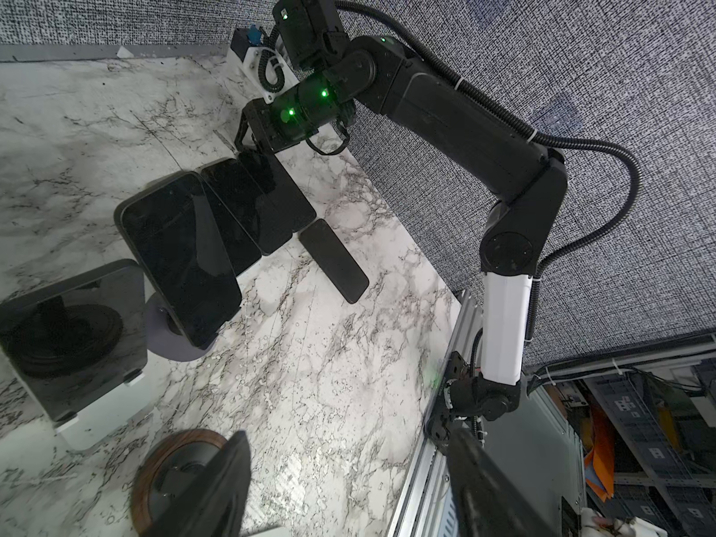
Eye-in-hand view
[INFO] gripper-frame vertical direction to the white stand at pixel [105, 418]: down
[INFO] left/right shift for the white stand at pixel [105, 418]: 21.6 cm left
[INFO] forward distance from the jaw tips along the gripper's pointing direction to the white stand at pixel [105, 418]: 12.9 cm
